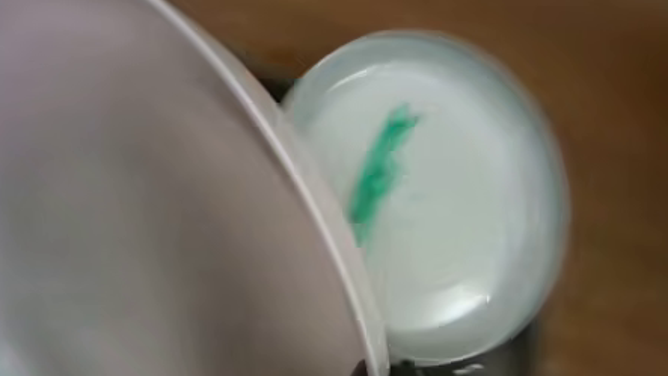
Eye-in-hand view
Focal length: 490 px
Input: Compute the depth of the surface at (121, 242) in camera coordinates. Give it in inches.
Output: 5.4
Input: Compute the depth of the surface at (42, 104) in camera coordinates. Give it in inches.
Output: 5.4
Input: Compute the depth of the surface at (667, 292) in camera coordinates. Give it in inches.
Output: 14.9
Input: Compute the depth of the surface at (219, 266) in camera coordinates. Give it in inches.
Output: 4.8
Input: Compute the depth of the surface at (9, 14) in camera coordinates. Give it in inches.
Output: 5.2
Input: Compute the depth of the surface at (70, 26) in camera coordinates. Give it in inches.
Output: 5.0
